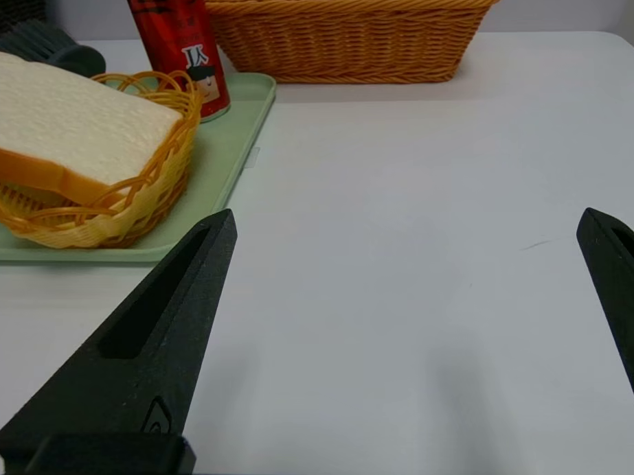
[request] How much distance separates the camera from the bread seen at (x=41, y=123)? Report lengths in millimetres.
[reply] 277 millimetres.
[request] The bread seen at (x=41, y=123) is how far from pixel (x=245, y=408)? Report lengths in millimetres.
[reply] 207 millimetres.
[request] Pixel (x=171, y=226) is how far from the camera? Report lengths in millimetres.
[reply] 298 millimetres.
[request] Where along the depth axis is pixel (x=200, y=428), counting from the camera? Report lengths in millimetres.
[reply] 193 millimetres.
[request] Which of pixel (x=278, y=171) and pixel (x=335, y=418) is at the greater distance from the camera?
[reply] Pixel (x=278, y=171).
